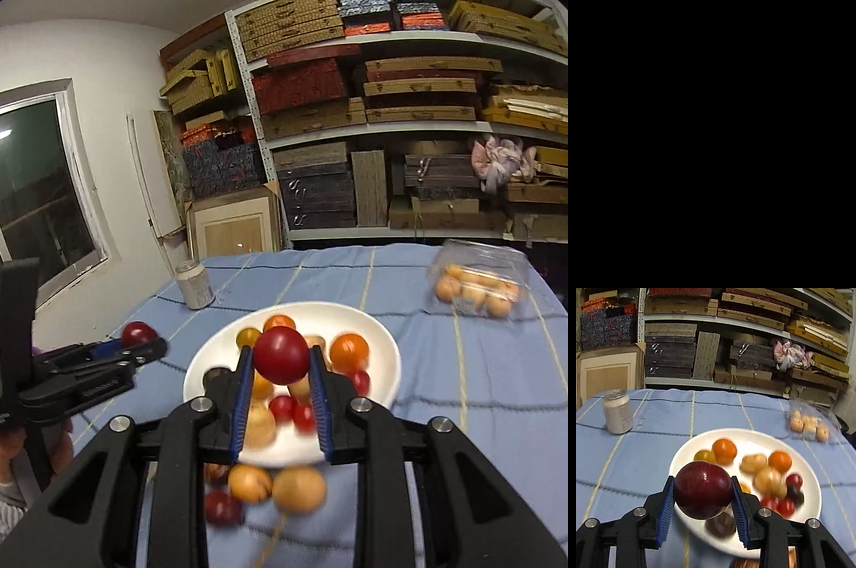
The estimated depth of the white plate near (815, 497) from the camera is 229 mm.
The estimated depth of the dark red plum near (702, 490) from the camera is 90 mm.
The estimated depth of the point at (751, 318) from the camera is 1040 mm.
The estimated depth of the can near (618, 412) from the camera is 308 mm.
The estimated depth of the point at (745, 404) from the camera is 548 mm.
The estimated depth of the point at (718, 360) from the camera is 1401 mm.
The depth of the point at (673, 365) is 1222 mm.
The distance separating the point at (751, 318) and the can near (618, 412) is roughly 1176 mm.
